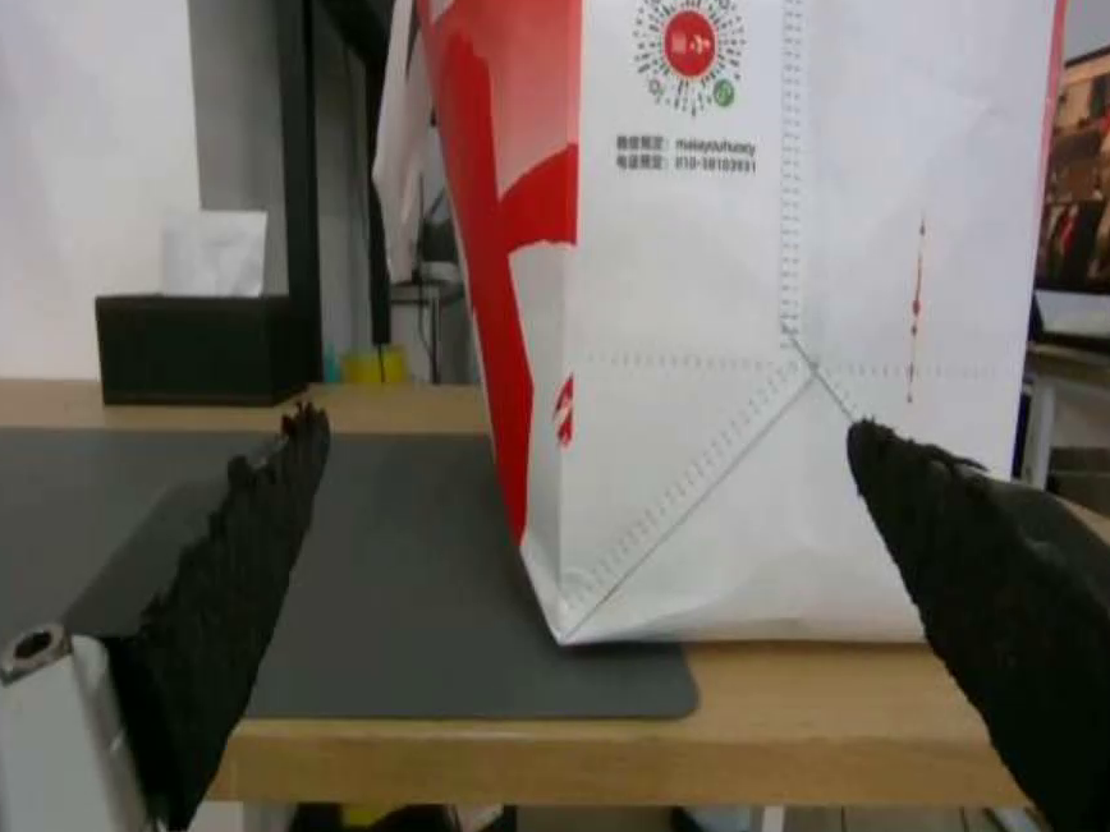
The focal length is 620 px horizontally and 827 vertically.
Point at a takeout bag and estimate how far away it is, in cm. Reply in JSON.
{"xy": [741, 307], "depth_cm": 25.5}
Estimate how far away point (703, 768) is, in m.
0.242
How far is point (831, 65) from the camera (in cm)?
24.8
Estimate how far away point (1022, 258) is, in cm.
26.2
